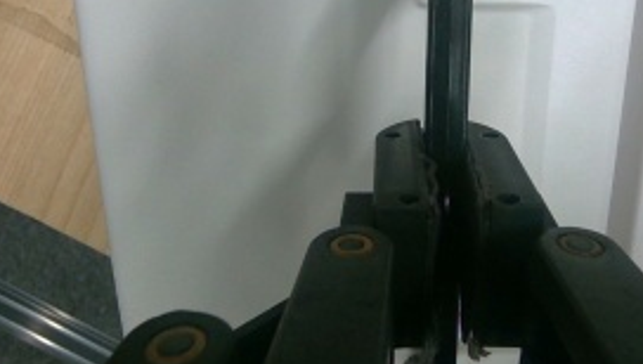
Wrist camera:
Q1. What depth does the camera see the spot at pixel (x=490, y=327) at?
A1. 7.9 centimeters

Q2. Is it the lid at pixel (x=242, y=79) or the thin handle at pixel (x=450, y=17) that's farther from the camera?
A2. the lid

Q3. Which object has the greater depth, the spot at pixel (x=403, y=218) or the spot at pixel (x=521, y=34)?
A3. the spot at pixel (x=521, y=34)

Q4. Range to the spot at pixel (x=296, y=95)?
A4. 18.8 centimeters

